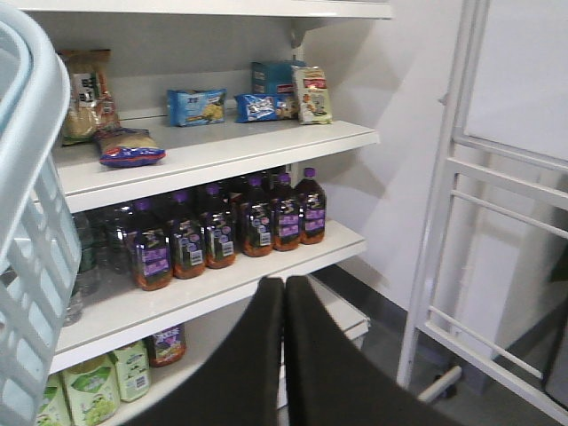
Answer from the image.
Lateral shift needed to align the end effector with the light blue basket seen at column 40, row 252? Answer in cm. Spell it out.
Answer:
Left twelve centimetres
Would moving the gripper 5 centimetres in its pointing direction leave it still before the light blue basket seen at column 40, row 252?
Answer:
Yes
